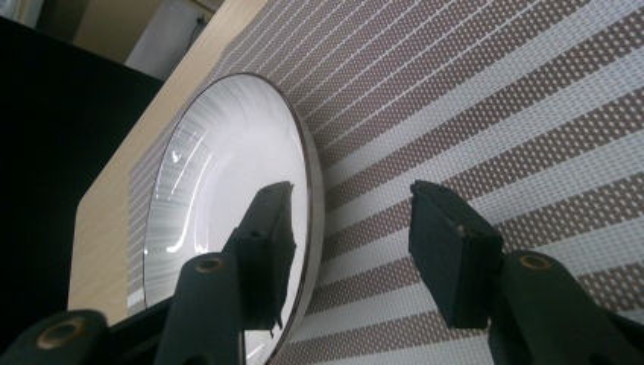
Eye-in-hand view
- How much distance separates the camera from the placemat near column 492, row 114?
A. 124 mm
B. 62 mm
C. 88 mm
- A.
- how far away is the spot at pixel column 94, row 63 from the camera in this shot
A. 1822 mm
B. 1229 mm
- B.
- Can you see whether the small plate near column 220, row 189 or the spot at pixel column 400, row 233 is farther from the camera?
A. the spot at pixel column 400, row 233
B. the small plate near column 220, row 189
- B.
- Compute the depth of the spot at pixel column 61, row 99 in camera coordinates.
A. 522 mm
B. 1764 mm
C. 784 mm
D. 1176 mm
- D.
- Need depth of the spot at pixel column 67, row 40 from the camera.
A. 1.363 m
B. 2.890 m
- A.
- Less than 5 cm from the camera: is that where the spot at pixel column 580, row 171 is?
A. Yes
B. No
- B.
